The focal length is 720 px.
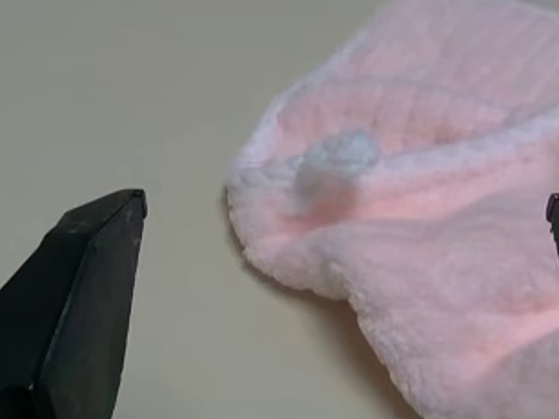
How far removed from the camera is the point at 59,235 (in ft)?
0.33

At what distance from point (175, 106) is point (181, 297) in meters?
0.11

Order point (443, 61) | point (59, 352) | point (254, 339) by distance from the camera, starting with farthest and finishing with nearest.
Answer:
1. point (443, 61)
2. point (254, 339)
3. point (59, 352)

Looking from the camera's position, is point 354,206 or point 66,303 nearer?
point 66,303

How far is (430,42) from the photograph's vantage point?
1.087 feet

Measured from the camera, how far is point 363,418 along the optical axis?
0.21 metres

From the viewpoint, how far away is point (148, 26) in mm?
386

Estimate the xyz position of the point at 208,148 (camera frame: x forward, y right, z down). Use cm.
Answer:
(30.4, -3.0, -2.6)

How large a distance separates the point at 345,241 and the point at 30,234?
127mm

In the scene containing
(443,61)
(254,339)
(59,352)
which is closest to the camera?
(59,352)

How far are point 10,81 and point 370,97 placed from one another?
0.620ft

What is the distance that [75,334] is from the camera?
0.293 feet

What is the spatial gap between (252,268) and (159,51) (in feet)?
0.52

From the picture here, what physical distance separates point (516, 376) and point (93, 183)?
181 mm

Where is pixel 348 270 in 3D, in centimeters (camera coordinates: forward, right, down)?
(21.9, 2.1, 1.8)

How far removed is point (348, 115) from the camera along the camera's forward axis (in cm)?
28.5

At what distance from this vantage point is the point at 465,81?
313 millimetres

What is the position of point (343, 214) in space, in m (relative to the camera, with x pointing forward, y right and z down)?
(0.242, 0.021, 0.001)

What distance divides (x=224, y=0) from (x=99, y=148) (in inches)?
5.25

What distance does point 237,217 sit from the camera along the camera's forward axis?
0.854 feet

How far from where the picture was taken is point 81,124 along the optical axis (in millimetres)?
327

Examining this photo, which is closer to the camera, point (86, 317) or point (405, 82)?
point (86, 317)

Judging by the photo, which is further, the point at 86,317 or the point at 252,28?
the point at 252,28
